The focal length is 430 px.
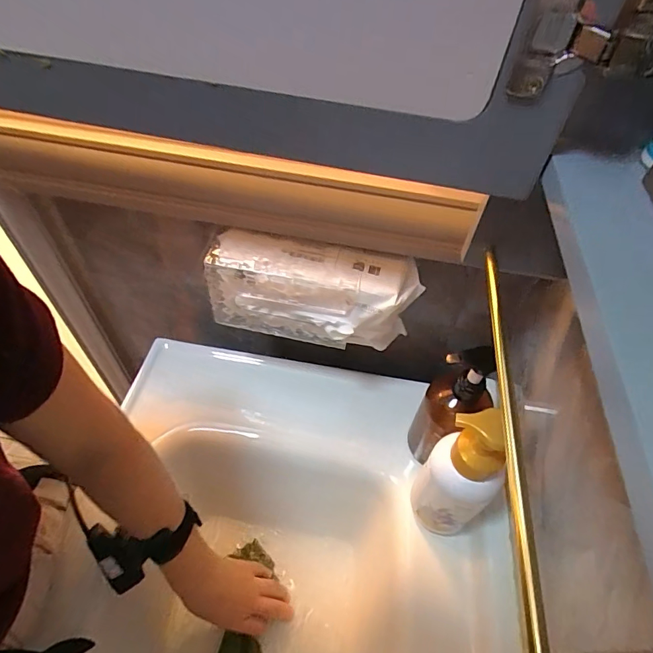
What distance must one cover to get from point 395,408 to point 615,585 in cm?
33.1

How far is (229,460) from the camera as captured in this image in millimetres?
605

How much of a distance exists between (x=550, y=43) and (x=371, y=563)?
0.57m

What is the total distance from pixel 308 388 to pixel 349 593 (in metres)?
0.27

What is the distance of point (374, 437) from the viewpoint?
2.020 feet

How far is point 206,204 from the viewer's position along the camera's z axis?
0.49 m

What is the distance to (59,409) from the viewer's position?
34.4 centimetres

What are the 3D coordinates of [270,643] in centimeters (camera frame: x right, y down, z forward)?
(-7.1, 40.5, 54.9)

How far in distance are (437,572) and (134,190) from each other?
56.8 cm

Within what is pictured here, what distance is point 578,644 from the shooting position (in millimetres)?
325

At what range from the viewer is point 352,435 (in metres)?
0.62

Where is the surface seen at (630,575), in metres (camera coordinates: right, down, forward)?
(0.209, 0.171, 0.295)

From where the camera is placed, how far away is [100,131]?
45.5cm

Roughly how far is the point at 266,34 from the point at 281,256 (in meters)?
0.25

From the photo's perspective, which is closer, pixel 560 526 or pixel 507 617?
pixel 560 526

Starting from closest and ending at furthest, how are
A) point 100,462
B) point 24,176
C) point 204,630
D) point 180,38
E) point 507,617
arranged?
1. point 180,38
2. point 100,462
3. point 507,617
4. point 24,176
5. point 204,630

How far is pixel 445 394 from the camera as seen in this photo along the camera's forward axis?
488 millimetres

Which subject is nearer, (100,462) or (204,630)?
(100,462)

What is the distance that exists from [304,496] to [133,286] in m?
0.41

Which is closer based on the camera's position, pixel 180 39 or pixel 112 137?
pixel 180 39

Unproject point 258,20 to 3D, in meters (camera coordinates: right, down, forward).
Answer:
(-0.038, -0.169, 0.238)

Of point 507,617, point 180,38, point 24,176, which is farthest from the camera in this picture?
point 24,176

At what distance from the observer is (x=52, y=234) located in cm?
57.2
